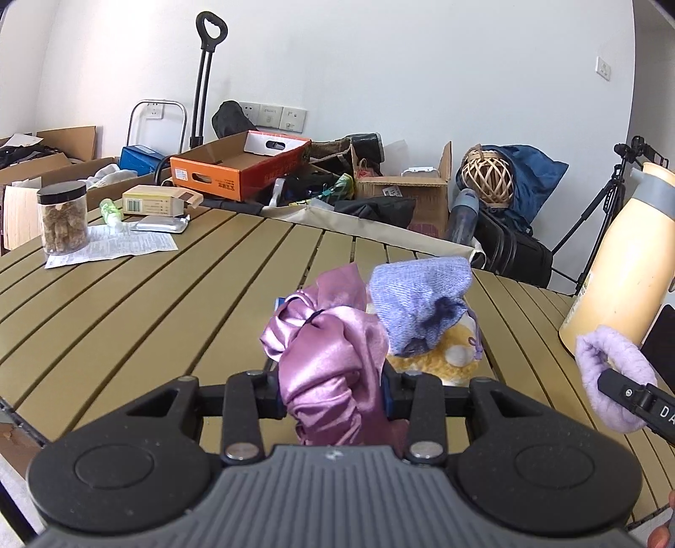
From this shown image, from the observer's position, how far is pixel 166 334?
25.7 centimetres

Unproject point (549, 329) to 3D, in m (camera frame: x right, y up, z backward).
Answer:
(0.346, -0.079, -0.420)

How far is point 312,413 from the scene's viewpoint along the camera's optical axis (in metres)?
0.104

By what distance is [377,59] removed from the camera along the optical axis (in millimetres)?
883

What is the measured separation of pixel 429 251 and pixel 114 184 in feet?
2.575

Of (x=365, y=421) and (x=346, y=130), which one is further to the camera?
(x=346, y=130)

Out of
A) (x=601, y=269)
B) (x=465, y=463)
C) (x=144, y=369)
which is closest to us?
(x=465, y=463)

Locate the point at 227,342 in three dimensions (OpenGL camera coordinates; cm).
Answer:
(-9.8, -5.6, -27.0)

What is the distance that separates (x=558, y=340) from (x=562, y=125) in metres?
1.028

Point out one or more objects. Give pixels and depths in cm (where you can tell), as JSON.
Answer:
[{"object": "jar", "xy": [62, 219]}, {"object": "cloth pouch", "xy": [417, 295], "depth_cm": 24.3}, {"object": "paper sheet", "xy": [126, 249], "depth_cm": 37.6}, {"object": "plush toy", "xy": [438, 358], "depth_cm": 23.9}, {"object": "slatted table", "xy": [177, 295], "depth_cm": 31.6}]

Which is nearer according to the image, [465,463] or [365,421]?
[465,463]

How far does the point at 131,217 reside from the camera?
19.02 inches

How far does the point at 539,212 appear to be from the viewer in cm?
104.6

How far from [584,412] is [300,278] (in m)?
0.397

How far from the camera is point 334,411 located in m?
0.103

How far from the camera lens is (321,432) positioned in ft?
0.342

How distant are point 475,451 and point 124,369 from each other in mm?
255

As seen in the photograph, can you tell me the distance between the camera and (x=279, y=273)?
409 mm
